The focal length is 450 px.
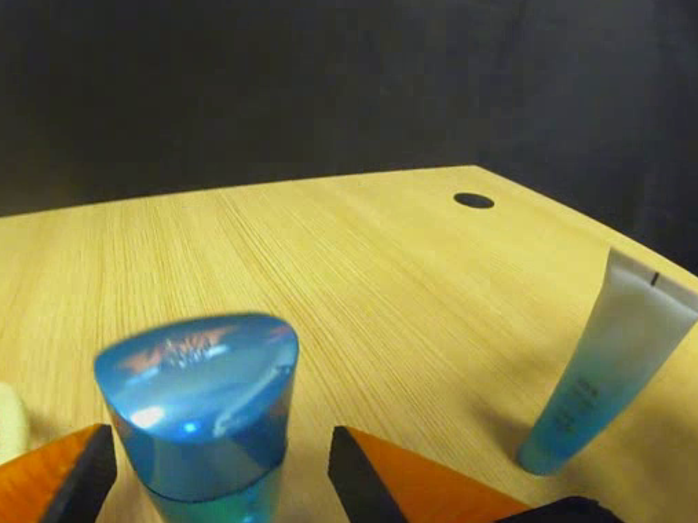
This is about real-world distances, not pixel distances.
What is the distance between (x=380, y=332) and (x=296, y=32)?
0.389 meters

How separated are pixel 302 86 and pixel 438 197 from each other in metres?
0.228

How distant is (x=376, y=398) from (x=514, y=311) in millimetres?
155

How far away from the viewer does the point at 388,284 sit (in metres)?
0.356

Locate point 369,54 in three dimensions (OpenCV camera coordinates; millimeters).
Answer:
(42, -294, 507)

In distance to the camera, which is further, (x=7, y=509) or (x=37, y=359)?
(x=37, y=359)

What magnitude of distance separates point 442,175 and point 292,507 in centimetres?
55.9

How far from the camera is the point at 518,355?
0.289 meters

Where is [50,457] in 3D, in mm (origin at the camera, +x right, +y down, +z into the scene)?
(-83, 69, 96)

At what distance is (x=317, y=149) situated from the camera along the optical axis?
54.9 centimetres

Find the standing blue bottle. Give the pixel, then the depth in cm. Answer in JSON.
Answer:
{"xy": [201, 439], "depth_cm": 7.9}

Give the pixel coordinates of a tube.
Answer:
(609, 358)

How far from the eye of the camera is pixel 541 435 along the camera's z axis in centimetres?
19.5

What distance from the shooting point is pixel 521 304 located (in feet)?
1.138

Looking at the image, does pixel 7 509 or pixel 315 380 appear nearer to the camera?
pixel 7 509

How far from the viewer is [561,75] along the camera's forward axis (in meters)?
0.718

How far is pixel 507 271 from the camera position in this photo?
1.292 ft

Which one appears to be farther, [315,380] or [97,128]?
[97,128]

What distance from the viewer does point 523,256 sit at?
0.426m
